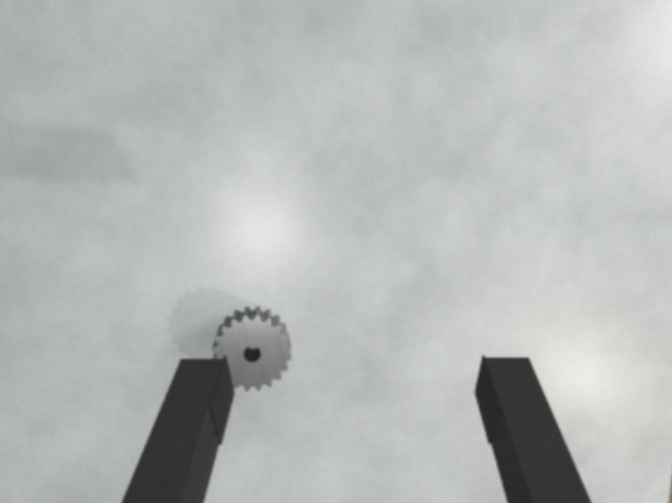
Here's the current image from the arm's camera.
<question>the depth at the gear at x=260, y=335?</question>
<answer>around 23.9 centimetres</answer>
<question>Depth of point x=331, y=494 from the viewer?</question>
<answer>around 27.9 centimetres</answer>
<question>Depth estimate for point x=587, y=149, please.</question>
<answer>around 28.1 centimetres</answer>
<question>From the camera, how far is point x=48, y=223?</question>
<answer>around 24.1 centimetres</answer>
